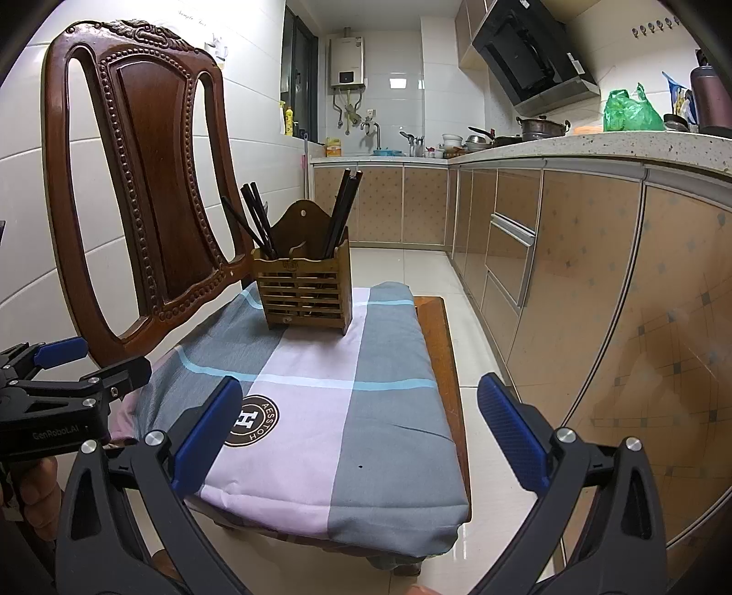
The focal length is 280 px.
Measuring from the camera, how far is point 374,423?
27.1 cm

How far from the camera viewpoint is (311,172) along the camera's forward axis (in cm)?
213.6

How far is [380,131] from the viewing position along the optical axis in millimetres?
2403

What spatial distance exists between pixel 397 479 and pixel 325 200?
93.28 inches

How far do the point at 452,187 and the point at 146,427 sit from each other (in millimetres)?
2177

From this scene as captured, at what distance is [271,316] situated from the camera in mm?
456

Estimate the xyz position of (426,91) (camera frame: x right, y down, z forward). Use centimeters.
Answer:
(55.4, -179.4, 194.1)

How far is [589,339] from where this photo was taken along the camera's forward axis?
17.21 inches

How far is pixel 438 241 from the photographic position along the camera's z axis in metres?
2.343

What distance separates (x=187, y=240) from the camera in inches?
15.33

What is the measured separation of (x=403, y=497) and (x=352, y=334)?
0.277 metres

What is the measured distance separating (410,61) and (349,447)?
120.21 inches

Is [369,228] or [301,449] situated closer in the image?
[301,449]

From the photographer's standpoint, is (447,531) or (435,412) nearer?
(447,531)

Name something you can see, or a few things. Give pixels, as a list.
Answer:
- tiled floor strip (485, 366)

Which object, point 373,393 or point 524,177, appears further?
point 524,177

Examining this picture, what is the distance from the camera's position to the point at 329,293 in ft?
1.363

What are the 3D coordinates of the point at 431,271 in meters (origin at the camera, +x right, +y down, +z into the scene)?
(0.481, -0.177, 1.925)
